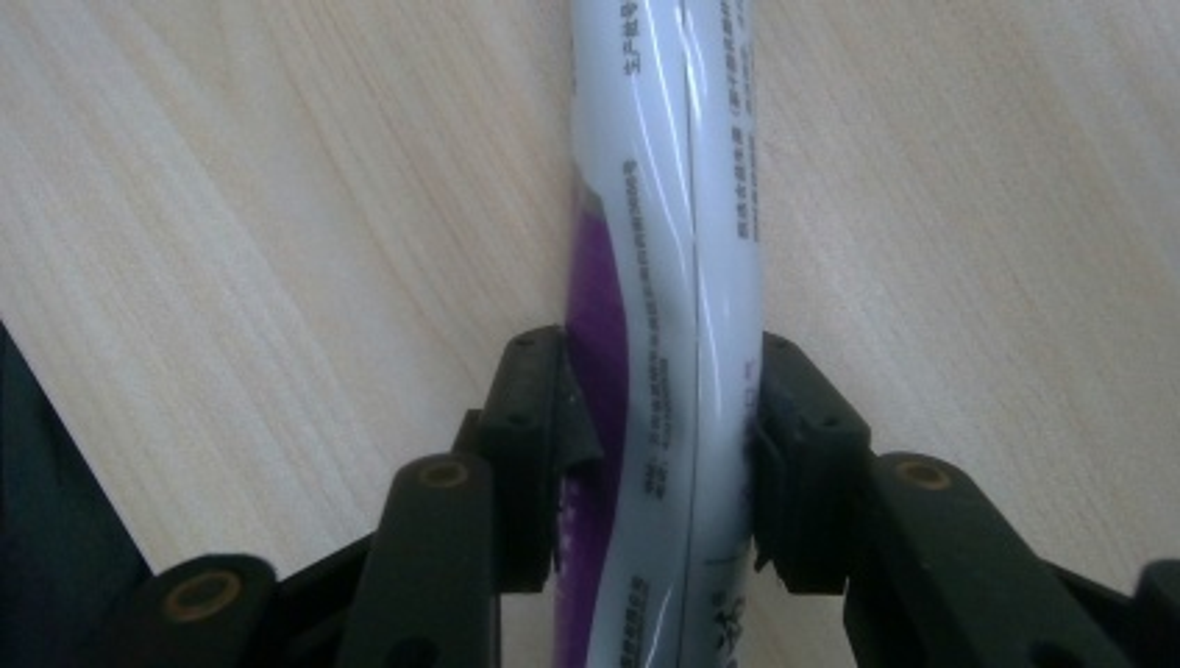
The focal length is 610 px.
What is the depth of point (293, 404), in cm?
11.8
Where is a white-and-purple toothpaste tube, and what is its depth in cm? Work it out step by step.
Pixel: (666, 290)
Opposite edges: (570, 331), (762, 337)
Apparent size = sqrt((762 - 570)^2 + (337 - 331)^2) = 192 px
True size: about 2.7 cm
Depth = focal length * true size / apparent size = 610 * 2.7 / 192 = 8.6 cm
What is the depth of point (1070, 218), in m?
0.110
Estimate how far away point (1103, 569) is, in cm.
11.3
